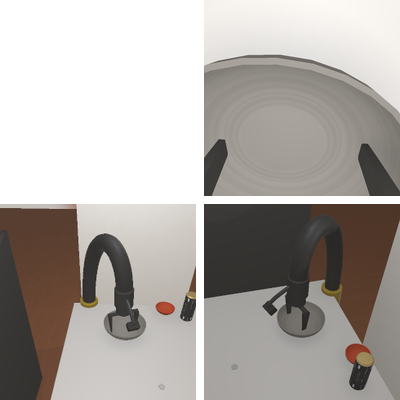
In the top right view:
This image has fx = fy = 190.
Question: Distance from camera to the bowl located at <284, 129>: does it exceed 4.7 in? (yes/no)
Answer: yes

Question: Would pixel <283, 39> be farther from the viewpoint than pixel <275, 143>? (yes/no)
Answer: no

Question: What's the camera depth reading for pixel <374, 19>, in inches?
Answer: 4.6 in

